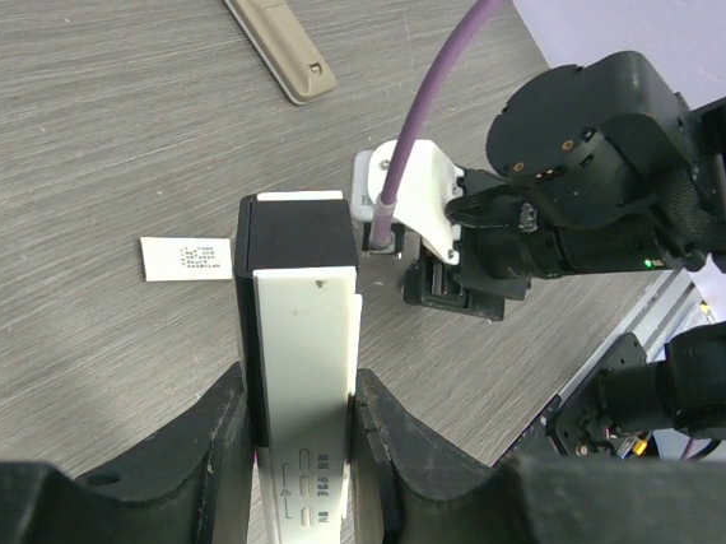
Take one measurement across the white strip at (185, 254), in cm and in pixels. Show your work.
Physical size ≈ 2.7 cm
Endpoints: (185, 238), (185, 279)
Apparent size = 279 - 238 = 41 px
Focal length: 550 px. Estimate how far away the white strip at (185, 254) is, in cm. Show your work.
Distance = focal length * physical size / apparent size = 550 * 2.7 / 41 = 36.2 cm
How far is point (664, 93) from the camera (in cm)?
22.7
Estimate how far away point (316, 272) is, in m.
0.096
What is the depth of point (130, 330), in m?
0.329
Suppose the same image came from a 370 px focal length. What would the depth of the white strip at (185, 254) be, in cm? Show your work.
Distance = focal length * physical size / apparent size = 370 * 2.7 / 41 = 24.4 cm
